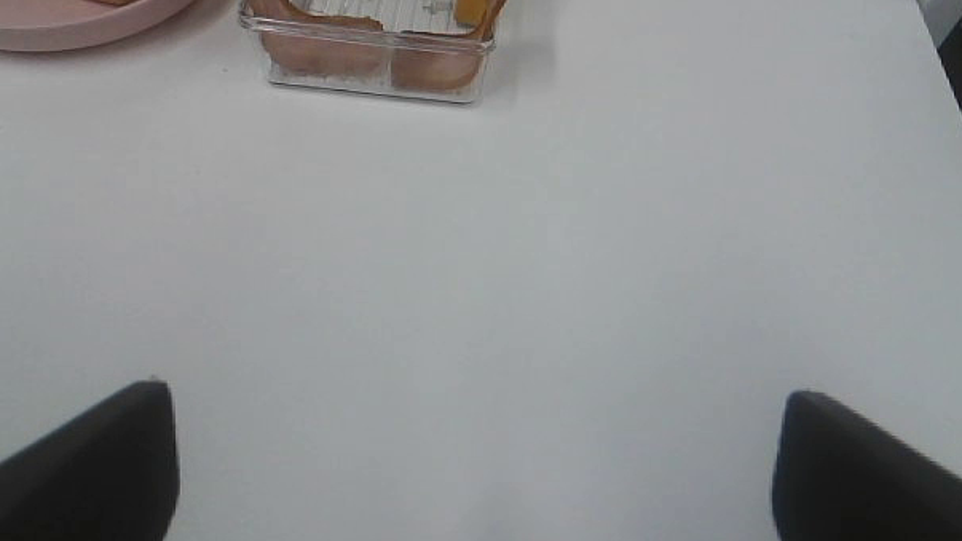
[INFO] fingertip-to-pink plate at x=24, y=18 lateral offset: Left: 0.25 metres.
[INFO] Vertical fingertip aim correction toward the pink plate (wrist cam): Up.
